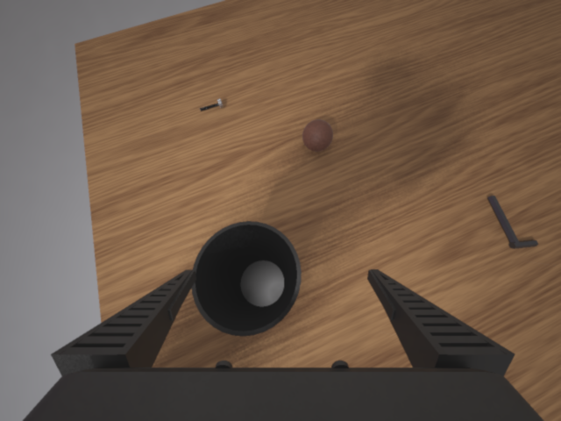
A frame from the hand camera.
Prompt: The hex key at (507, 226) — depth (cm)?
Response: 26.4 centimeters

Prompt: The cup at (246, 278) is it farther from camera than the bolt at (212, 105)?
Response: No

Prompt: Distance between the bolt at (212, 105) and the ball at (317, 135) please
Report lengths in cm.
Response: 18.7 centimeters

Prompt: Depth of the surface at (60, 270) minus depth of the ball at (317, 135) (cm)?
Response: 89.1 centimeters

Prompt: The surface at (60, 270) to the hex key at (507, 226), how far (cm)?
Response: 174.3 centimeters

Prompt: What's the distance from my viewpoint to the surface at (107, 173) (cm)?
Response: 32.7 centimeters

